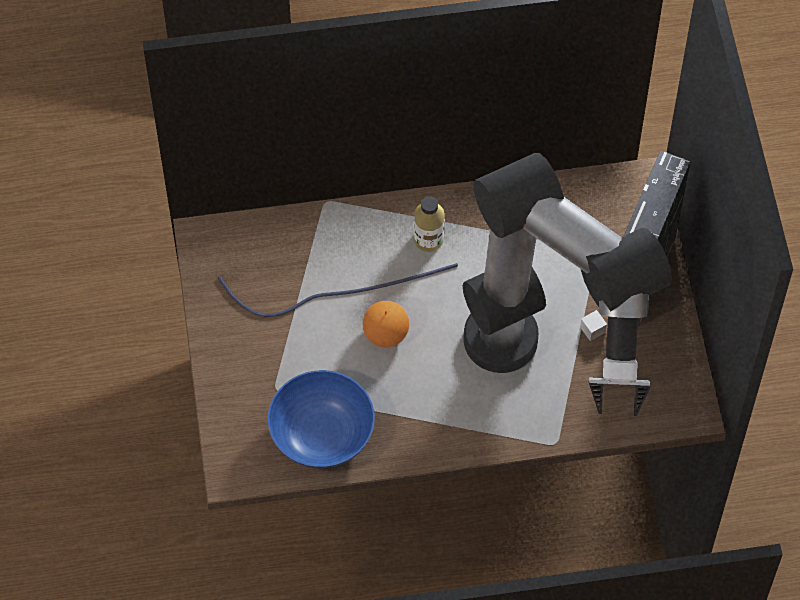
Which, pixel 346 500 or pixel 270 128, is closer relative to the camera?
pixel 270 128

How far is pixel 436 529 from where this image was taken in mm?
5214

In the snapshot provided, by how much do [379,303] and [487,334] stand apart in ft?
0.739

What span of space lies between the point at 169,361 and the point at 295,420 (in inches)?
45.03

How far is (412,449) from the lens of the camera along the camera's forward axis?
14.078 ft

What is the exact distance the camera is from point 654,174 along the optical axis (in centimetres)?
423.5

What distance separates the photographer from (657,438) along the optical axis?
4301 millimetres

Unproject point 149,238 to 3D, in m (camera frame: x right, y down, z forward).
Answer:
(-0.564, -0.138, 5.551)

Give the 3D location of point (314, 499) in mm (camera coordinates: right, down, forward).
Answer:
(-182, 424, 5247)

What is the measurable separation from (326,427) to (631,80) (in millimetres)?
913

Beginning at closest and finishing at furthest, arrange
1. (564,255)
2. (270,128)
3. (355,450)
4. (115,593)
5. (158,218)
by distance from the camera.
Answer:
1. (564,255)
2. (355,450)
3. (270,128)
4. (115,593)
5. (158,218)

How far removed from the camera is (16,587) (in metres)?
5.152

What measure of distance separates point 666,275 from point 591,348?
537 millimetres

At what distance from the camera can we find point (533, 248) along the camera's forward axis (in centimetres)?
404.5

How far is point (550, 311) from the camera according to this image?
4.420 meters

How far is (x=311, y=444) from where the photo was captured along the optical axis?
4.290 metres
